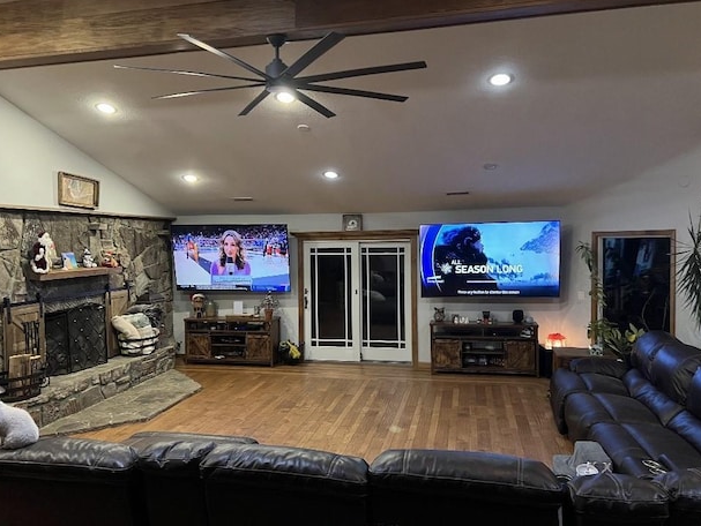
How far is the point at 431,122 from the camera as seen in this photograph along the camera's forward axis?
14.9ft

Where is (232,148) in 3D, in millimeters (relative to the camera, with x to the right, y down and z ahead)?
(-1276, -1244, 5284)

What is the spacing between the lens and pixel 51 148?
5.18 metres

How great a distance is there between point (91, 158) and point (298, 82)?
424 centimetres

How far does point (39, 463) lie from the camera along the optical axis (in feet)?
6.47

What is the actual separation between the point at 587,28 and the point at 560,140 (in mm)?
1568

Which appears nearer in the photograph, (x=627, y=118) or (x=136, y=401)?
(x=627, y=118)

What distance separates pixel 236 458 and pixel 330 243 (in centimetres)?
574

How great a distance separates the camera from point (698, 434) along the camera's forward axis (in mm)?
3236

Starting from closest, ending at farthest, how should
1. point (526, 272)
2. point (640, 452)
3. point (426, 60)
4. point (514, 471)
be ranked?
point (514, 471)
point (640, 452)
point (426, 60)
point (526, 272)

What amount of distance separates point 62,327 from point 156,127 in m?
2.48

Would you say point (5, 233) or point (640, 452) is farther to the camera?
point (5, 233)

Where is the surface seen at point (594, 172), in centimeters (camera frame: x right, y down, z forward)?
(271, -101, 547)

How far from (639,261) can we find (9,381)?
6.80 meters

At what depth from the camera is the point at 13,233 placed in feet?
15.8

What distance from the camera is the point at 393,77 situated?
3.88 meters

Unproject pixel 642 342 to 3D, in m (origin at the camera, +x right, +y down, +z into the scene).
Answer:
(2.75, 0.75, 4.66)

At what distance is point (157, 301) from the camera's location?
7381 millimetres

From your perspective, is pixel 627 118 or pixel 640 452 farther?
pixel 627 118

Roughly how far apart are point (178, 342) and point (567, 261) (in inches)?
237

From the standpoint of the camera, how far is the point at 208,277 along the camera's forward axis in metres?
7.42

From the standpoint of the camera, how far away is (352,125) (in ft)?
15.3

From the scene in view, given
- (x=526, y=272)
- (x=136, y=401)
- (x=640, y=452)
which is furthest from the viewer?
(x=526, y=272)
